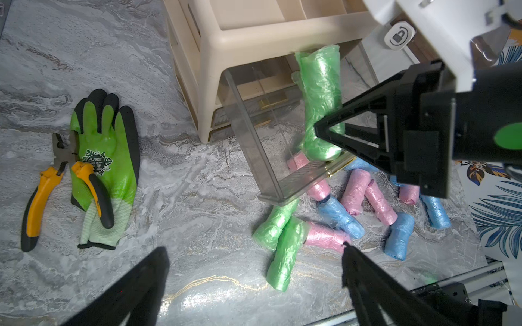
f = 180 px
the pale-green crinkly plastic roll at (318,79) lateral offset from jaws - Right: 6.3 cm
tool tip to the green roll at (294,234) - 26.8 cm
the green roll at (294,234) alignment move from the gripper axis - Right: 7.0 cm and down: 18.9 cm
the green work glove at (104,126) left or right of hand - Left
